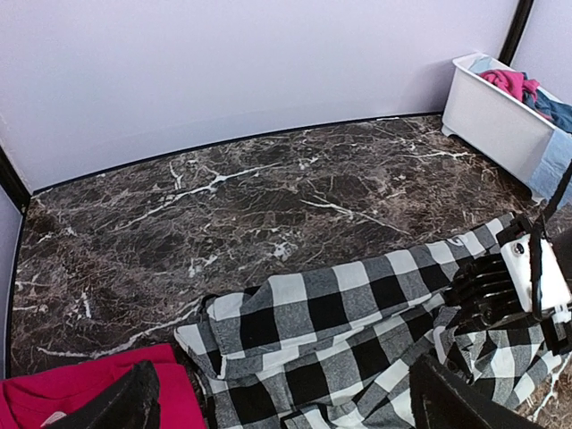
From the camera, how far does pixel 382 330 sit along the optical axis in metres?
0.320

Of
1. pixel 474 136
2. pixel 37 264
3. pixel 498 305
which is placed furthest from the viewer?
pixel 474 136

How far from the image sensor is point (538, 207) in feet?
1.588

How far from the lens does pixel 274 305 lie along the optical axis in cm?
32.0

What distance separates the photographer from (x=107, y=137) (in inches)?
18.40

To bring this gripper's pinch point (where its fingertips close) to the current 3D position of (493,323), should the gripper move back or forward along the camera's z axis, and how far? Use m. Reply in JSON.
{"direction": "forward", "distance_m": 0.023}

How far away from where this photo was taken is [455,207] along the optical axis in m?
0.464

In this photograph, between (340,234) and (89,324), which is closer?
(89,324)

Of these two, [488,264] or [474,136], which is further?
[474,136]

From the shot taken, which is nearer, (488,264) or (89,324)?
(488,264)

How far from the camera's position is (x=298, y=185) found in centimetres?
47.6

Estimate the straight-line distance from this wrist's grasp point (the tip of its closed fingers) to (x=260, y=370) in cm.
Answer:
20.8

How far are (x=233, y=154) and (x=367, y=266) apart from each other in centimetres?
29.7

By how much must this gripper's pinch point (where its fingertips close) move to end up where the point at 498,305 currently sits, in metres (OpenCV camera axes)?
(0.103, -0.011, 0.024)

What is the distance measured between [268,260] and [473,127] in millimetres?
506

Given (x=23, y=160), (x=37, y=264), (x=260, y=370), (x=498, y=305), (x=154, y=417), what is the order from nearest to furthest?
(x=154, y=417) < (x=498, y=305) < (x=260, y=370) < (x=37, y=264) < (x=23, y=160)

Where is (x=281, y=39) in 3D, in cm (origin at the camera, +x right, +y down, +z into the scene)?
(0.6, -29.4, 45.6)

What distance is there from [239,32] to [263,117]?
17.6cm

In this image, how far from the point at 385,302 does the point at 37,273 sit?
1.546 ft

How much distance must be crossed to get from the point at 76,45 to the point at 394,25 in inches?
22.07

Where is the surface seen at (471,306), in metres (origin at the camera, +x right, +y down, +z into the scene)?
(0.093, 0.044, 0.124)

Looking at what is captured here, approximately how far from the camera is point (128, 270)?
0.363 metres

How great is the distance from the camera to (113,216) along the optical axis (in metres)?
0.418

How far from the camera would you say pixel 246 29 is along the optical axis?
1.389 feet

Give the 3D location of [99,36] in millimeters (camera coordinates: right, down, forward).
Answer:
(-261, -262, 342)

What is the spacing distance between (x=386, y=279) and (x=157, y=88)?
1.449 feet

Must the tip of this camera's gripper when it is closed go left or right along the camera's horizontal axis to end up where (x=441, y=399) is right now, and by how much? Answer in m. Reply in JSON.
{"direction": "right", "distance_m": 0.045}
